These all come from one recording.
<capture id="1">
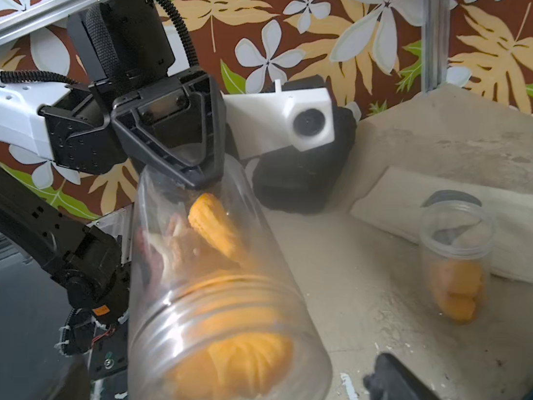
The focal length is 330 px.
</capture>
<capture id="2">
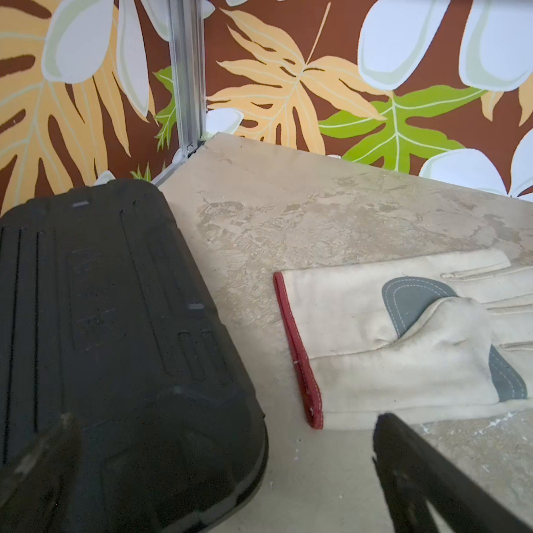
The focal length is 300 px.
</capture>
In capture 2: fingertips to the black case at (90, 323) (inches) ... 4.3
